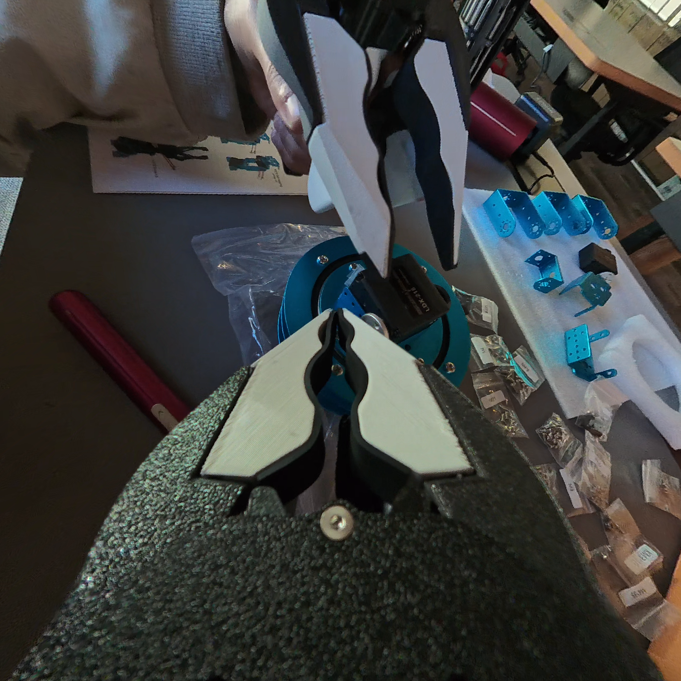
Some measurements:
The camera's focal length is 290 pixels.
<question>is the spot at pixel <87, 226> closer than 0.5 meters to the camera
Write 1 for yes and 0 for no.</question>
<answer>1</answer>
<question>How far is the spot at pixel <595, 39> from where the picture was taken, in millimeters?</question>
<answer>About 1122 millimeters from the camera.</answer>
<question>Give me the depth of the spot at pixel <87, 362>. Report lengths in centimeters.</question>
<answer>18 centimeters from the camera.</answer>
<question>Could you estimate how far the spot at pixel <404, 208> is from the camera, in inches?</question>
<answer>13 inches or so.</answer>
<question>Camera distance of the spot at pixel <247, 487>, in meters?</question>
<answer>Maybe 0.06 meters.</answer>
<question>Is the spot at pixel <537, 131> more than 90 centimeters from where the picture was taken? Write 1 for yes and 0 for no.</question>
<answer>0</answer>
